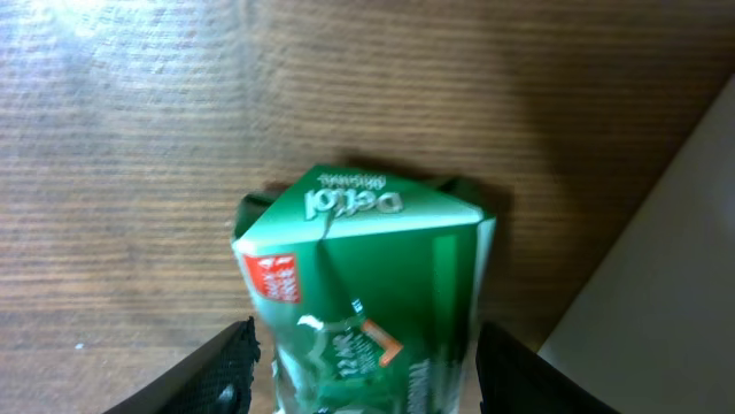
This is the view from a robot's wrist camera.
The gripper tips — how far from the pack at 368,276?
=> 25 mm
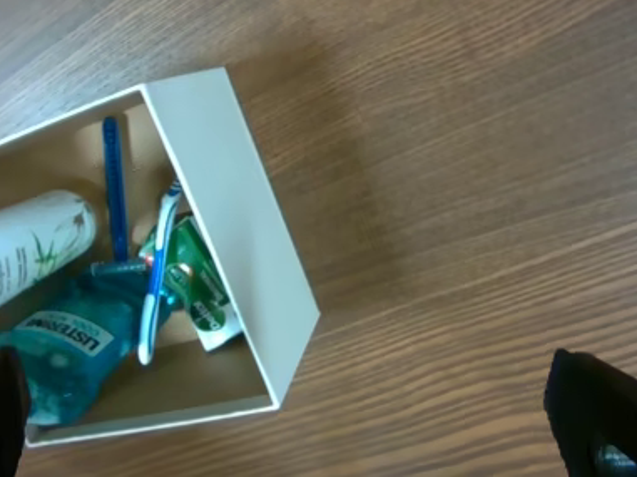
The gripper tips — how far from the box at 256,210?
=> 244 mm
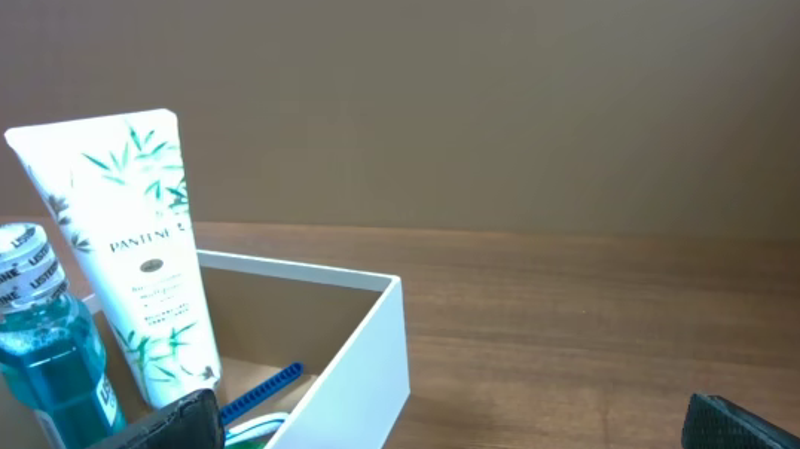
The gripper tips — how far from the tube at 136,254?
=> 264 mm
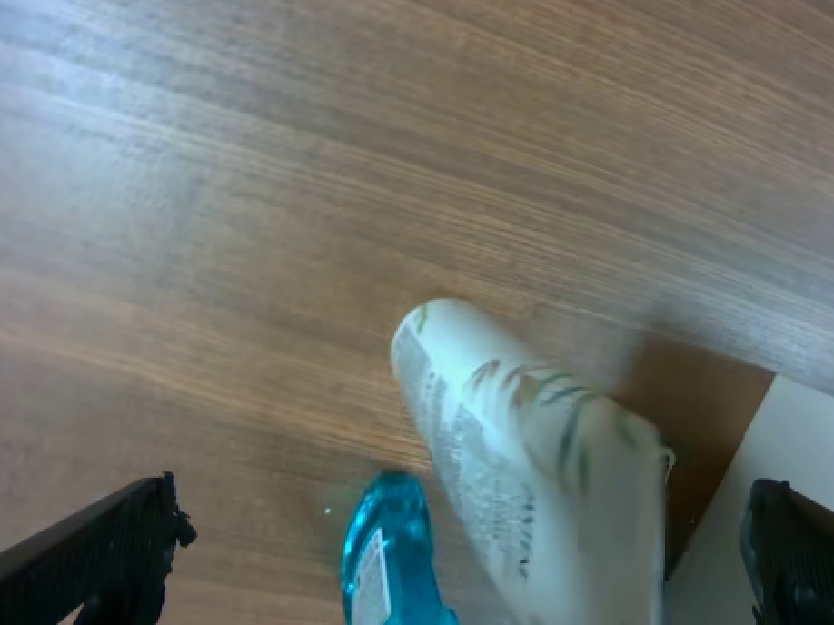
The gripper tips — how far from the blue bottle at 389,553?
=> 165 mm
